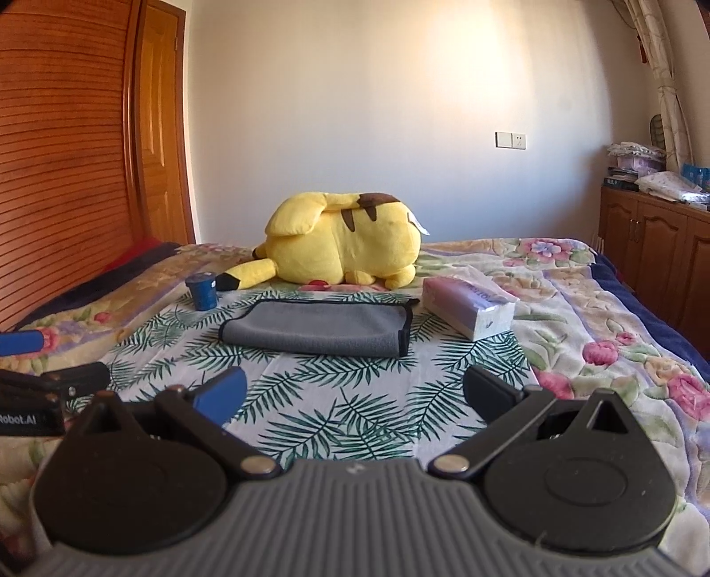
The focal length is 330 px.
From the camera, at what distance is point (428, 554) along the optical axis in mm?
35

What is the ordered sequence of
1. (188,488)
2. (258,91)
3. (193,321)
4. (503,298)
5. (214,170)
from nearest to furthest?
(188,488), (503,298), (193,321), (258,91), (214,170)

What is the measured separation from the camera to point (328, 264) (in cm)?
76.4

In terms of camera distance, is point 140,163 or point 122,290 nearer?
point 122,290

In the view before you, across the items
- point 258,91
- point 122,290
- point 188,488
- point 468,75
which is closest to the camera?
point 188,488

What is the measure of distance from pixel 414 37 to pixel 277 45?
2.553 ft

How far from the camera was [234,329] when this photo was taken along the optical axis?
1.601ft

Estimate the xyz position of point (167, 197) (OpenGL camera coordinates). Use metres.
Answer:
(-1.129, 0.560, -1.670)

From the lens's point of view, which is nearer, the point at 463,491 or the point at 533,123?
the point at 463,491

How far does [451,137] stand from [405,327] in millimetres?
1396

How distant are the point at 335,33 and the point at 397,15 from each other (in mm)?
364

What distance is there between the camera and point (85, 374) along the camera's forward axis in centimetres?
13.2

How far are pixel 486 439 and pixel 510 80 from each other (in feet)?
6.210

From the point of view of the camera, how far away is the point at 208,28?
4.749 feet

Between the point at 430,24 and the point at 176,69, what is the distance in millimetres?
1552

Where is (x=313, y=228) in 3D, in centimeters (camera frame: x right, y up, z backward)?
(-10.3, 14.8, -75.3)

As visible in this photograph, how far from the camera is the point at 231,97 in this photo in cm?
162.6

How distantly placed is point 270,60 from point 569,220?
6.377 feet

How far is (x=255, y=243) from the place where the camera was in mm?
1962

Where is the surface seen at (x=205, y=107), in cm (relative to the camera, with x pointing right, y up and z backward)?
(-95.6, 115.6, -166.9)

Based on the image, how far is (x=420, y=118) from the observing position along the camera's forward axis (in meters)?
1.528

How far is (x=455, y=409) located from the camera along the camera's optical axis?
0.342 meters
